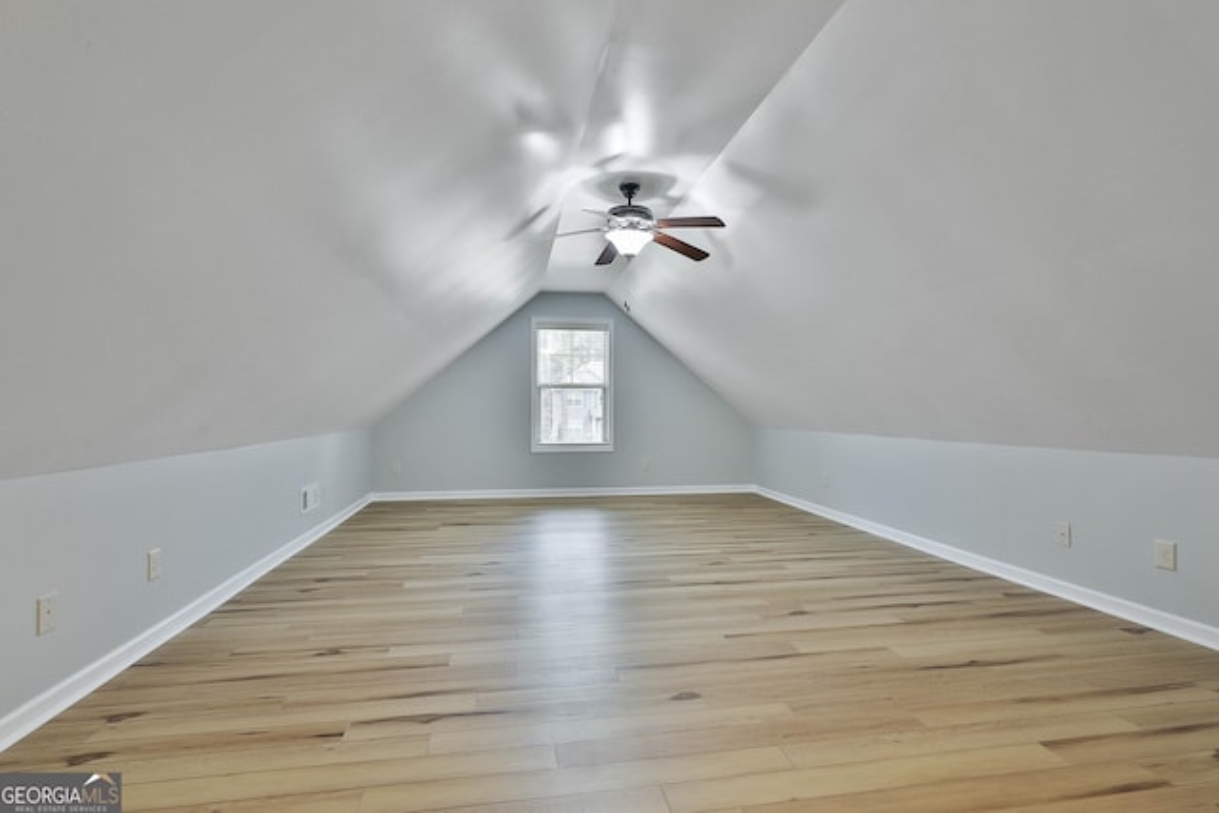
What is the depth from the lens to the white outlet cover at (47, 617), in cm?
173.4
